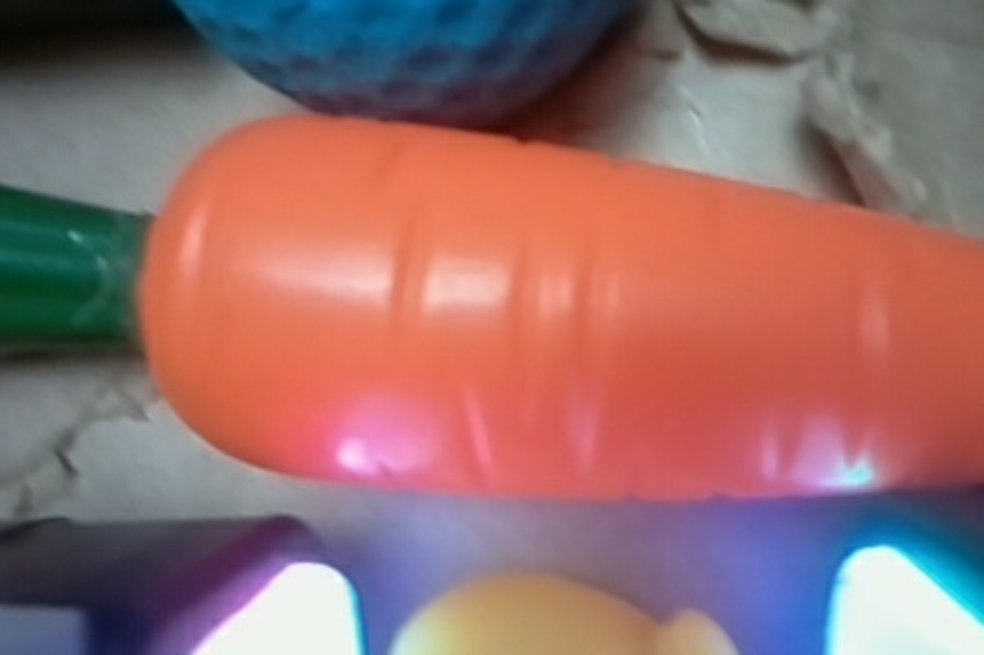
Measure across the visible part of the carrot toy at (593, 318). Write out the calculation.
Real size ≈ 2.9 cm
Edges: (579, 498), (606, 158)
Size in the image = sqrt((606 - 579)^2 + (498 - 158)^2) = 341 px
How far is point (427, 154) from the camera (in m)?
0.060
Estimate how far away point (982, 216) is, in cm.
6.9
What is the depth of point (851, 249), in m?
0.062
